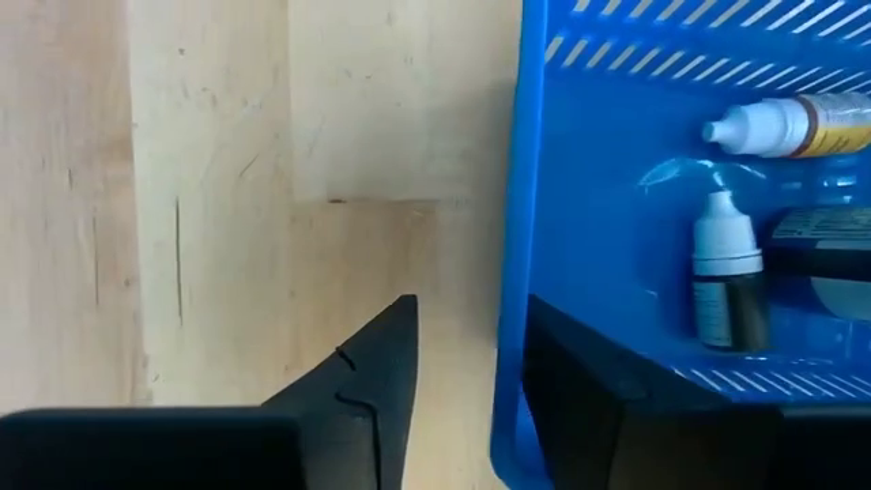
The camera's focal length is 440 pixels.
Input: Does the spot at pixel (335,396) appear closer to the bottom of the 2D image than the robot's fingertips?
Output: yes
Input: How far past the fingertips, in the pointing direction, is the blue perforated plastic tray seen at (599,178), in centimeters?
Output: 4.3
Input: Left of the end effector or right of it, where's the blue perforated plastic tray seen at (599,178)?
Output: right
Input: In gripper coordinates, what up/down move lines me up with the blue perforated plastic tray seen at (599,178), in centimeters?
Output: 2.6 up
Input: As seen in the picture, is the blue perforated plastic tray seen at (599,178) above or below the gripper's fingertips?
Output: above
